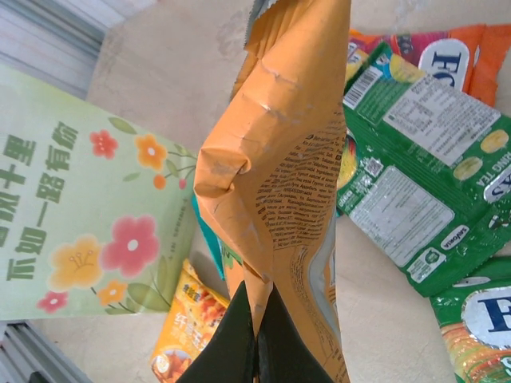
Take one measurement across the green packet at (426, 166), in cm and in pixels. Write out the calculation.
Actual size ~ 16.6 cm
Opposite edges: (348, 83), (502, 246)
Size in the image = sqrt((502 - 348)**2 + (246 - 83)**2) = 224 px
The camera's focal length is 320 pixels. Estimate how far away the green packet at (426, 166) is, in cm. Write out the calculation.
Distance = focal length * actual size / size in the image = 320 * 16.6 / 224 = 23.7 cm
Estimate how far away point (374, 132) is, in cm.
24.7
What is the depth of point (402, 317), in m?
0.245
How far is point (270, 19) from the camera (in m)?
0.078
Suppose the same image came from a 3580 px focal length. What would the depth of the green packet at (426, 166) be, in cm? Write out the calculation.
Distance = focal length * actual size / size in the image = 3580 * 16.6 / 224 = 265.3 cm
